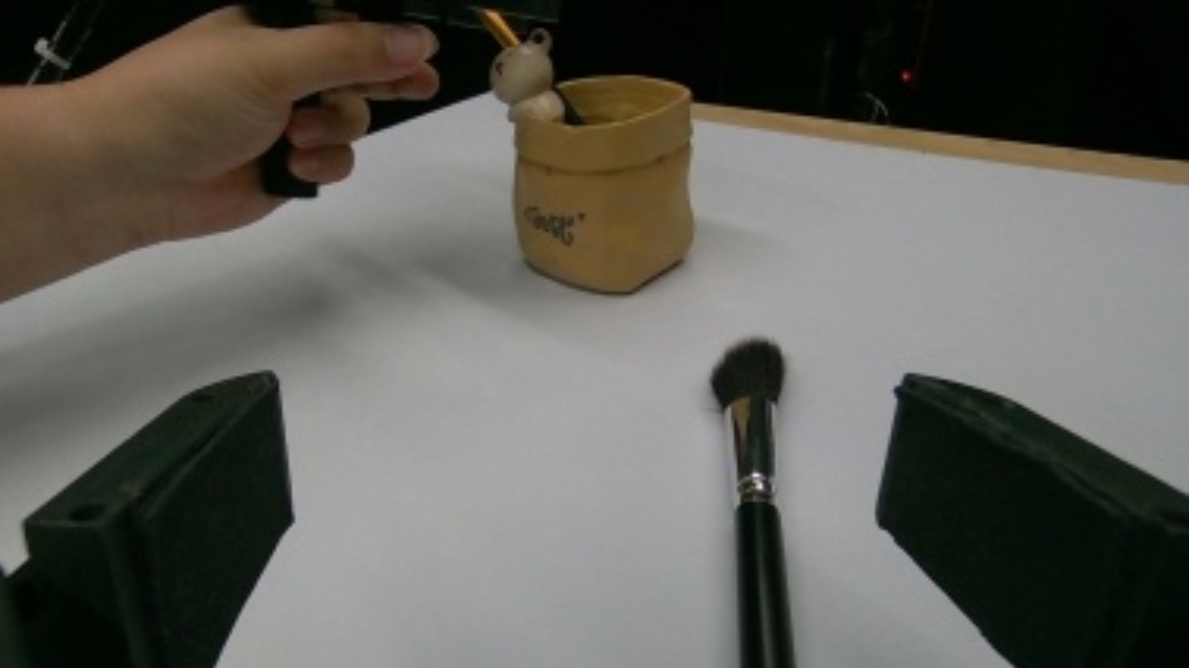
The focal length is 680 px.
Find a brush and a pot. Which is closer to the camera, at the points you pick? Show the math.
Brush: at (757, 519), depth ~ 17.7 cm
Pot: at (607, 189), depth ~ 27.9 cm
Depths: 17.7 < 27.9
Closer: brush
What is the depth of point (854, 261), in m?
0.304
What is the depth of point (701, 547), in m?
0.188
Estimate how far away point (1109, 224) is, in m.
0.301
